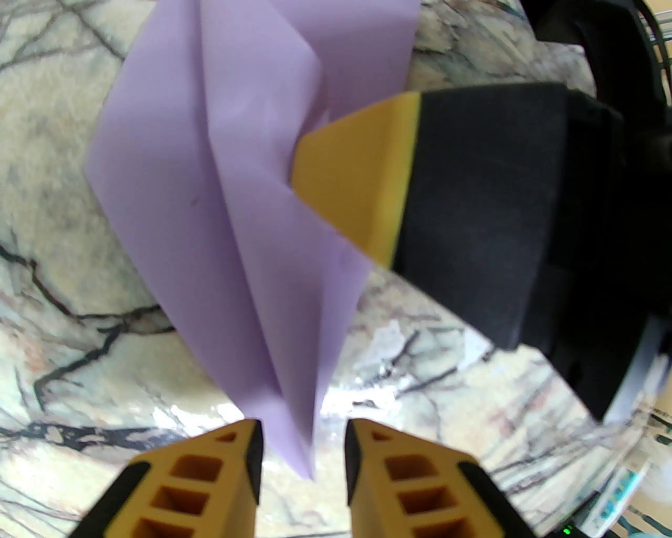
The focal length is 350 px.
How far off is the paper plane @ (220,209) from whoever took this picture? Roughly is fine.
Around 10 cm

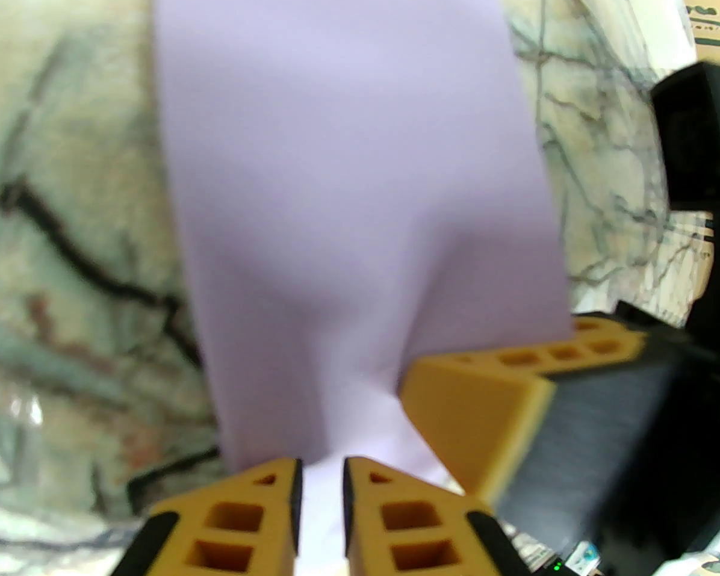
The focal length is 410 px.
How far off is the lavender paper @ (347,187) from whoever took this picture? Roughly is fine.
Around 8 cm

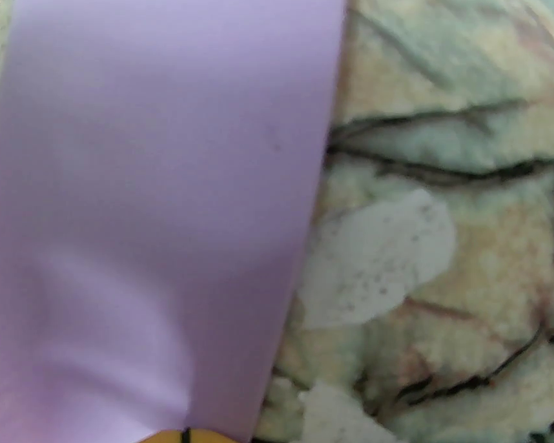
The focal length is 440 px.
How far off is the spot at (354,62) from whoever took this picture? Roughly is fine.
Around 7 cm

